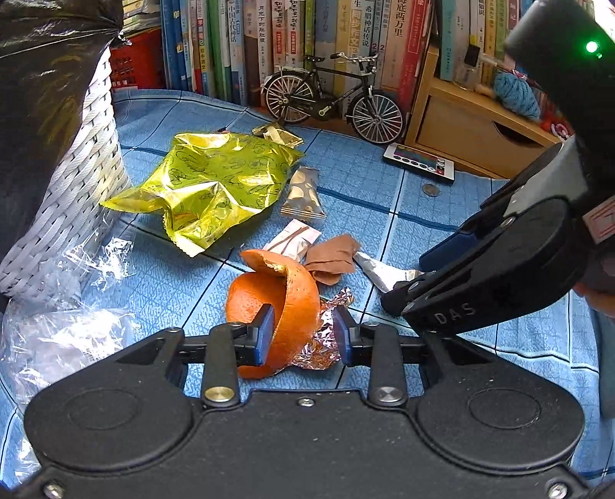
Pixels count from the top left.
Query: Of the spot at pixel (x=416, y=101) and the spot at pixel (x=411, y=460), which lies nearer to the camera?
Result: the spot at pixel (x=411, y=460)
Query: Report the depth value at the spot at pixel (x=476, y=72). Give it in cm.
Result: about 25 cm
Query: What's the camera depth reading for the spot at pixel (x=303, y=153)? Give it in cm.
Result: about 28 cm
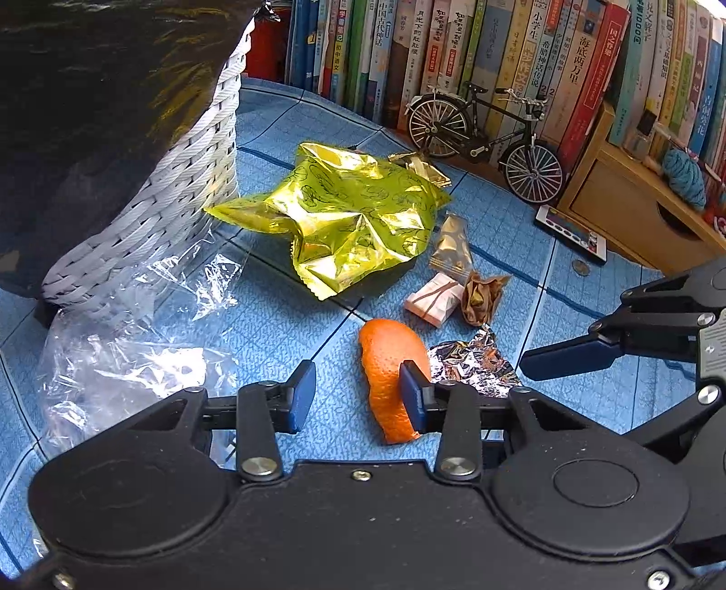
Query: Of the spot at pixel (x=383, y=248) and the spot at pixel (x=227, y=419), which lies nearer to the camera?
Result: the spot at pixel (x=227, y=419)
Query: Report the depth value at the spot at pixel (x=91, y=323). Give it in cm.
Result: about 15 cm
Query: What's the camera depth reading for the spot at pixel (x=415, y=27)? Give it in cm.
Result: about 27 cm
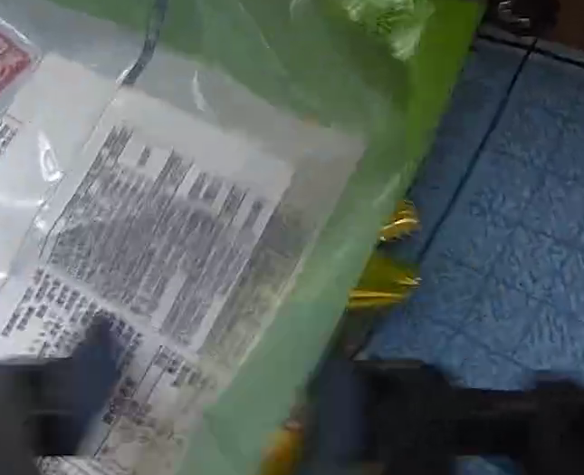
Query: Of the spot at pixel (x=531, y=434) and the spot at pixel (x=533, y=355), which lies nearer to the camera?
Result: the spot at pixel (x=531, y=434)
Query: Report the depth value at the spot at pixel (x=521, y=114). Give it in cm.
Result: about 19 cm
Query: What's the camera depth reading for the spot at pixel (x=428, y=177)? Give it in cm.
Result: about 19 cm
